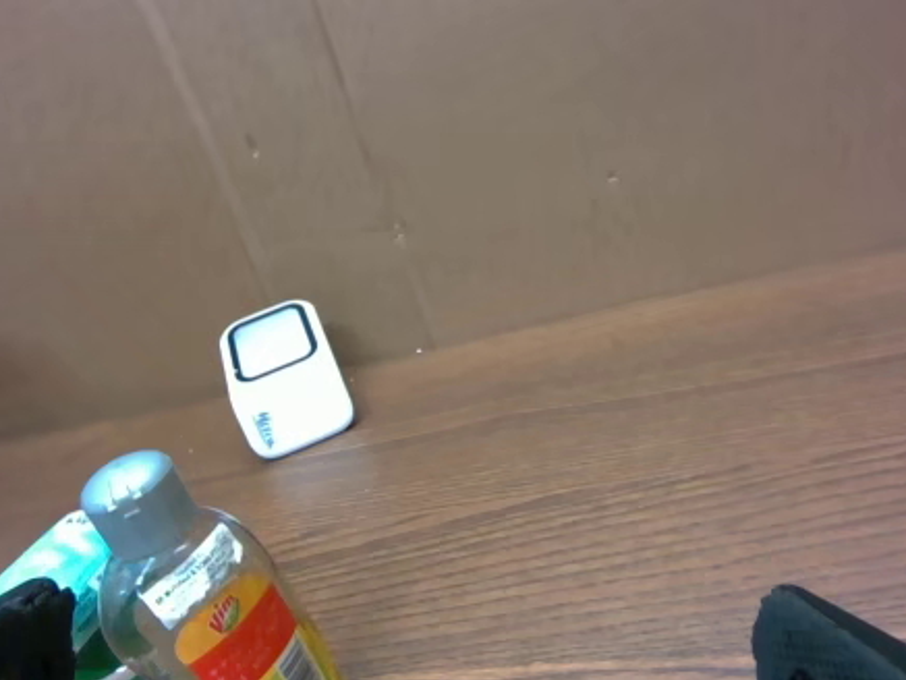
Q1. From the wrist camera, does the bottle located at (x=206, y=625) show up left or right of the gripper?
A1. left

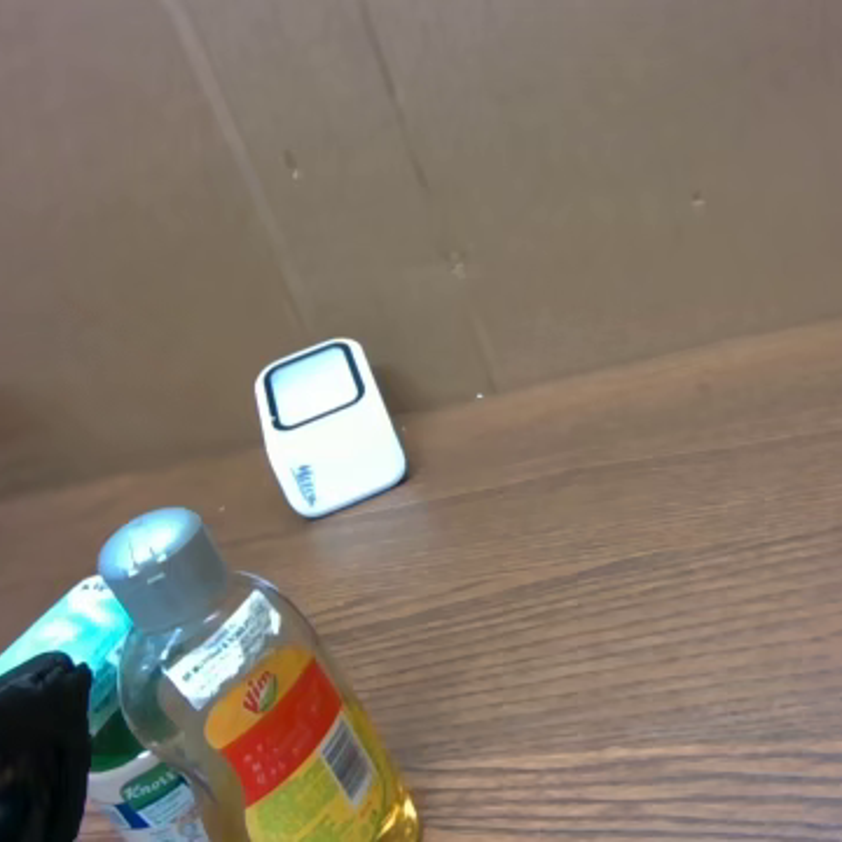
Q2. From the wrist camera, does the bottle located at (x=235, y=693) show up left or right of the gripper?
A2. left

